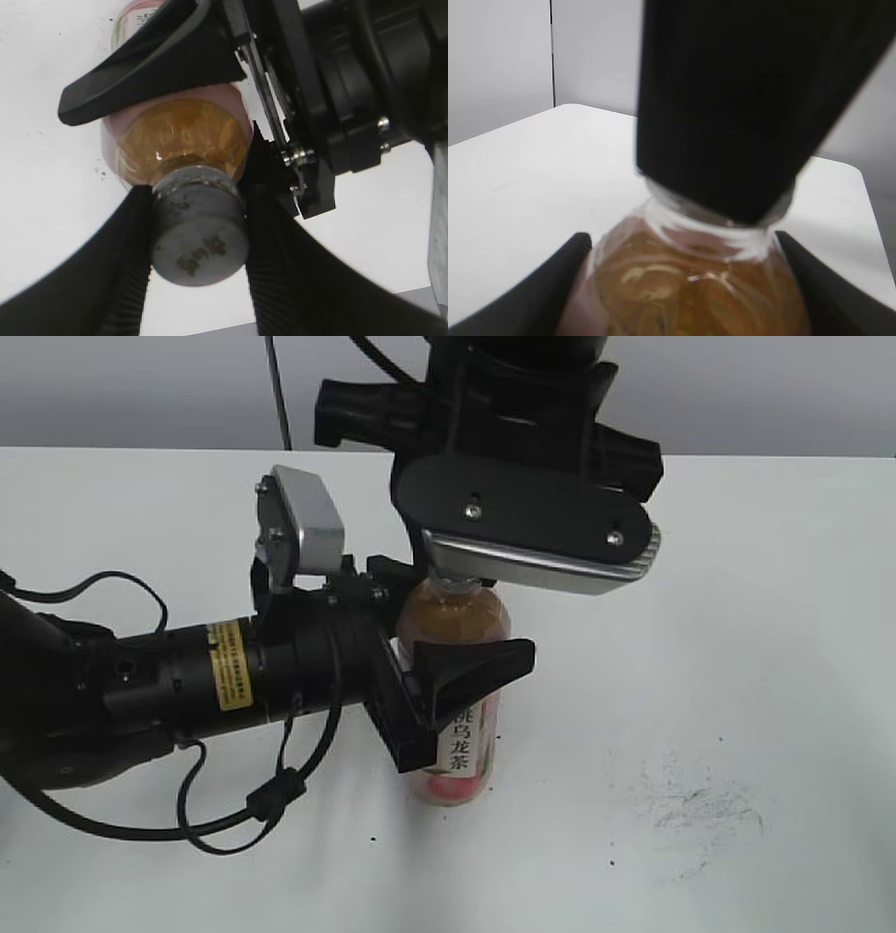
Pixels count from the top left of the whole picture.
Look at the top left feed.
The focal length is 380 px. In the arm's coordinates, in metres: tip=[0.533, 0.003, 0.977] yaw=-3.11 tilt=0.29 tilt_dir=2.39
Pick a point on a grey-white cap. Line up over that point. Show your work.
Grey-white cap: at (200, 237)
Going straight down, the gripper lands at: (200, 216)
Error right in the image ≈ -0.005 m
Error up in the image ≈ 0.012 m, ignoring height (the point only appears below the landing spot because of the viewpoint)
Image right, in the arm's axes = (cos(yaw), sin(yaw)) = (cos(-3.11), sin(-3.11)) = (-1.000, -0.032)
Image up, in the arm's axes = (-sin(yaw), cos(yaw)) = (0.032, -1.000)
Move = error right × image right + error up × image up = -0.005 × (-1.000, -0.032) + 0.012 × (0.032, -1.000) = (0.005, -0.012) m
Goal = tip + move = (0.533, 0.003) + (0.005, -0.012) = (0.538, -0.009) m
Length of the move = √(0.005² + (-0.012)²) = 0.013 m
Lined up before moving (within 0.02 m)? 0.013 < 0.02, so yes
